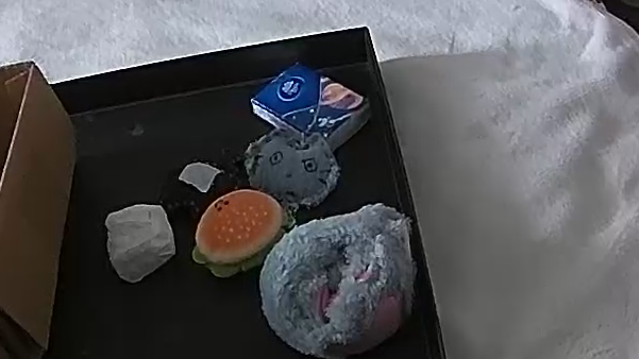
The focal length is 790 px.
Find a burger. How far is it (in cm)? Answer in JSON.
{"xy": [238, 231], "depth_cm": 45.8}
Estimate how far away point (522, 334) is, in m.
0.398
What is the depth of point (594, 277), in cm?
40.6
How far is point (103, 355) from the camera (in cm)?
45.2
